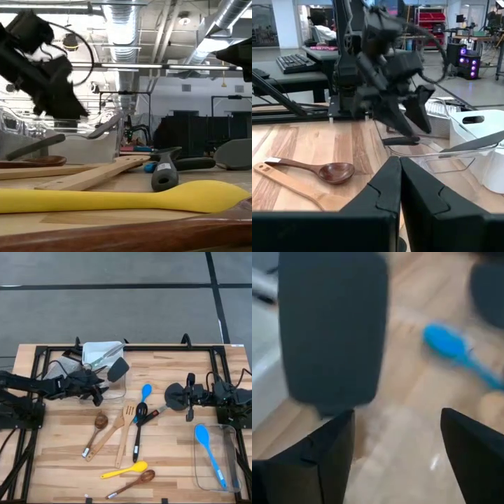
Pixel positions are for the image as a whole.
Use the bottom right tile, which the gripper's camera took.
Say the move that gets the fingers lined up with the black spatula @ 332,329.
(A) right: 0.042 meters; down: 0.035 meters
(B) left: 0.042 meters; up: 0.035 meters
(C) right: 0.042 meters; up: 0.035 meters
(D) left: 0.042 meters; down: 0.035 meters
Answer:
(B)
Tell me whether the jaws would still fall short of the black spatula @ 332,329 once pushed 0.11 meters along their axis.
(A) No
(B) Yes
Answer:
(A)
